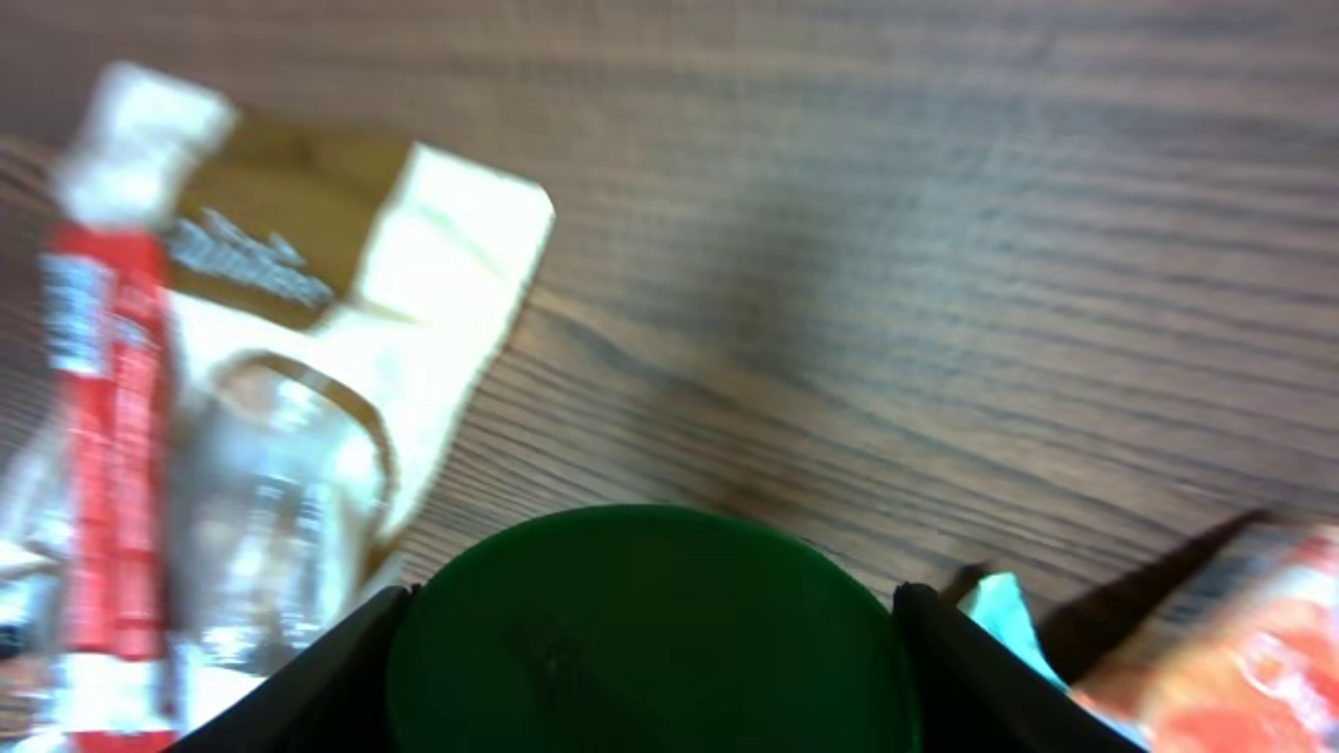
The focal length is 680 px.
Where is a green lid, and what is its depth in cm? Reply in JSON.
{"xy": [639, 626], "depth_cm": 7.9}
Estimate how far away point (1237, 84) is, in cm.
17.0
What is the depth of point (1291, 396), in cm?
17.4
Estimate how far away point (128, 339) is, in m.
0.192
